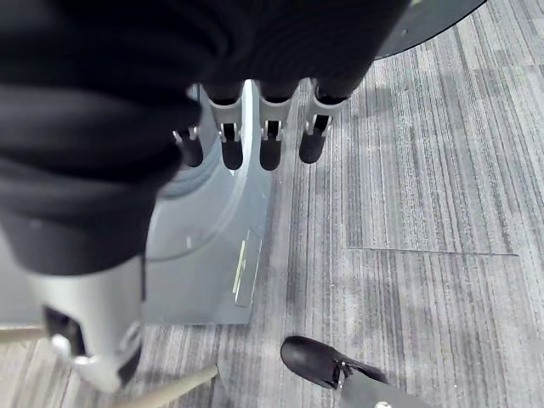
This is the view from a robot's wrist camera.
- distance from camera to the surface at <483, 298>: 18 inches
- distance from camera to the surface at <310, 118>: 6 inches
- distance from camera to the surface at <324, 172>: 24 inches
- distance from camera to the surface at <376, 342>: 19 inches
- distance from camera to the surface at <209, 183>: 14 inches
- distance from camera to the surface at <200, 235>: 13 inches
